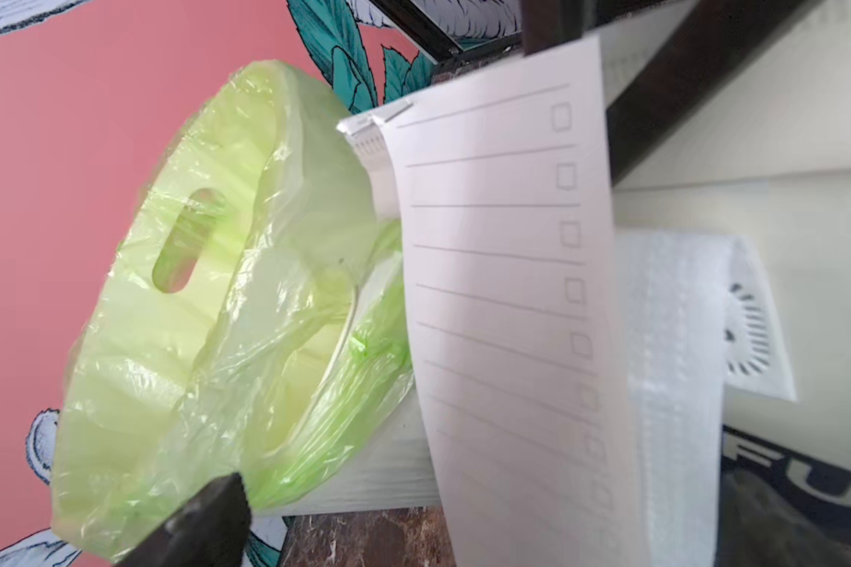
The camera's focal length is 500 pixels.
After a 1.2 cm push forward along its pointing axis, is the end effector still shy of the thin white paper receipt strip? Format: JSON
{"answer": true}

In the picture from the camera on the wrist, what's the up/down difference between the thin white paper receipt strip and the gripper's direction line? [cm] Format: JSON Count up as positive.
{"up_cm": 5.5}

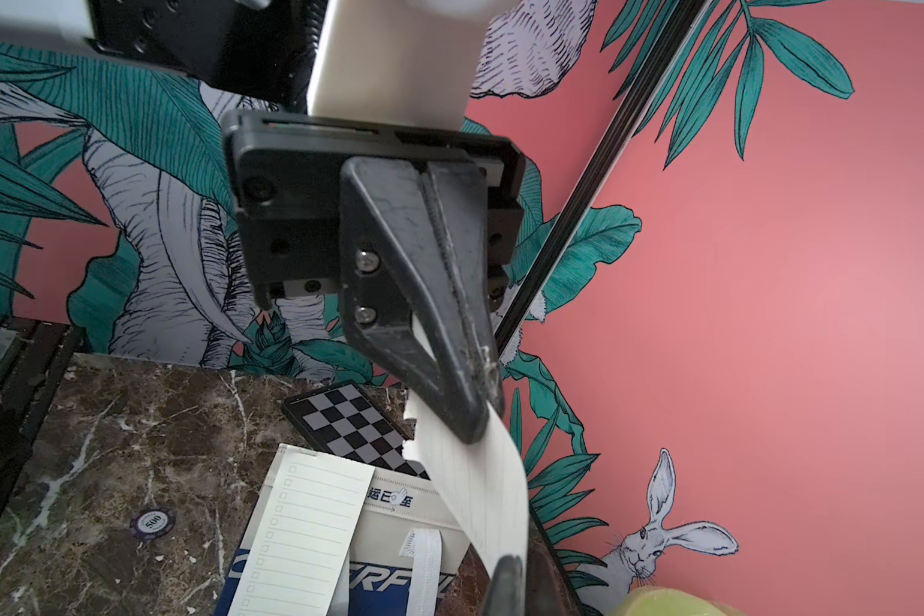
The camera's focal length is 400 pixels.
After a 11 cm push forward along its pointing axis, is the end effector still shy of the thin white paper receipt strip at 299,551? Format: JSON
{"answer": true}

